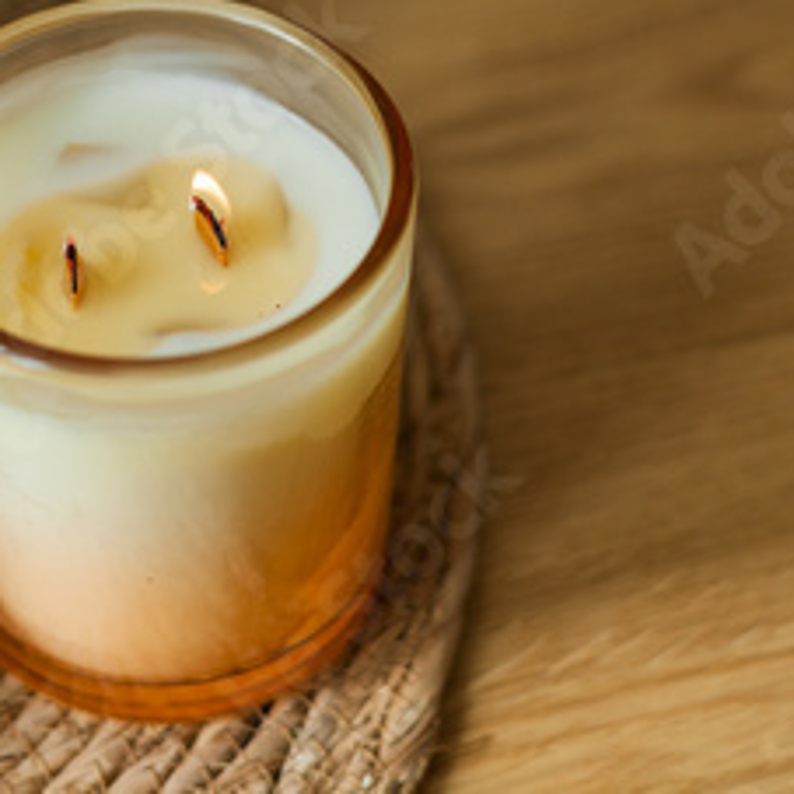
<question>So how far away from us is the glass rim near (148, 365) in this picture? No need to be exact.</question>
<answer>430 mm</answer>
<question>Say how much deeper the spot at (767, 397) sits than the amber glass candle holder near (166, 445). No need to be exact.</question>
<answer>91 mm</answer>
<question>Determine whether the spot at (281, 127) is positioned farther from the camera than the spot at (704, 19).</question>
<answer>No</answer>
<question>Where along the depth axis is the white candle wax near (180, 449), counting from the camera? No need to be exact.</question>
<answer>444 mm</answer>
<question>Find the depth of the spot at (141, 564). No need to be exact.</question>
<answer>464 mm</answer>
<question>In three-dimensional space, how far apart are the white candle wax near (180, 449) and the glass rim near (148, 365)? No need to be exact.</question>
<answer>20 mm</answer>
